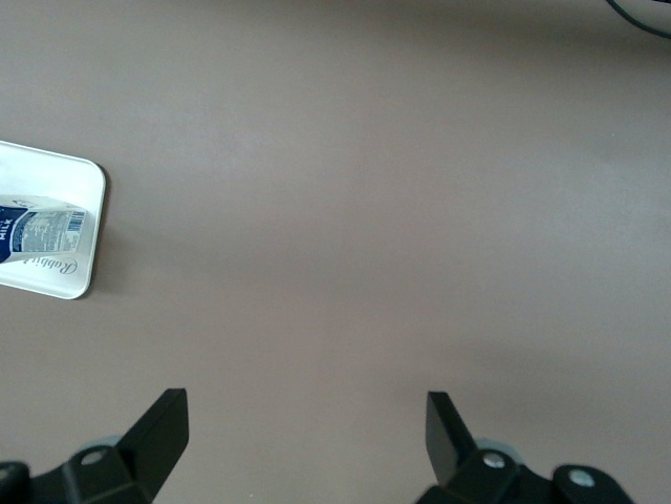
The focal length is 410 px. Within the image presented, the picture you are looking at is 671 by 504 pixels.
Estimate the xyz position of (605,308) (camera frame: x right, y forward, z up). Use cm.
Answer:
(39.6, 59.6, -8.1)

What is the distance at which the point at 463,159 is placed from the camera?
1.938 ft

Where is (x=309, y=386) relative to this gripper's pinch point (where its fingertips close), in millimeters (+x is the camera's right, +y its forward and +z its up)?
(-33, 469, -148)

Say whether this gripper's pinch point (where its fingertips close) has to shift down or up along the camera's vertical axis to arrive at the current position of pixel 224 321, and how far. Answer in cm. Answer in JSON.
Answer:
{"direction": "down", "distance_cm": 4.7}

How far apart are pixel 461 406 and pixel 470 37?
54.6cm

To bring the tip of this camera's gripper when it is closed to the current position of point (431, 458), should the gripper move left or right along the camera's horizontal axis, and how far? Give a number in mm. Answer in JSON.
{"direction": "right", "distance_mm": 43}

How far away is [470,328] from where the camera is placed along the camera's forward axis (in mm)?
610

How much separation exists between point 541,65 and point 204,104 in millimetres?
493

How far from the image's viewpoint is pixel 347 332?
62.2 centimetres

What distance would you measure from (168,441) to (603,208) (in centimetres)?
64.5

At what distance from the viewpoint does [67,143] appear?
0.624 meters

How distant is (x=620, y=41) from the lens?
565 mm

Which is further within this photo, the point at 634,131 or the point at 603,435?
the point at 603,435

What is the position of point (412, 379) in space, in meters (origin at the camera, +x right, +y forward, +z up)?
(0.114, 0.622, -0.193)

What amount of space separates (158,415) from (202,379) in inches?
22.00

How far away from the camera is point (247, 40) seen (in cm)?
59.4

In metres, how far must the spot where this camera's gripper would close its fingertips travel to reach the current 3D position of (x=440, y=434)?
0.057

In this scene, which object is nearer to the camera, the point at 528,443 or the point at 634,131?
the point at 634,131

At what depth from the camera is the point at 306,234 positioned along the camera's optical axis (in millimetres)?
613

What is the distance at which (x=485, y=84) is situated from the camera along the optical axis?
0.580 m

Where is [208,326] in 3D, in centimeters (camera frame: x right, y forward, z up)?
(-20.4, 63.5, -11.3)

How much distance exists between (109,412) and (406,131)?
2.122 feet

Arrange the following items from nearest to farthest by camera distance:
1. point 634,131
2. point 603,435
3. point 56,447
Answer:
point 634,131 → point 603,435 → point 56,447

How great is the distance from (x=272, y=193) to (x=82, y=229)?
0.998 ft

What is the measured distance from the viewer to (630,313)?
0.595 metres

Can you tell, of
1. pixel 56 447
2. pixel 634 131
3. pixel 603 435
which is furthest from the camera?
pixel 56 447
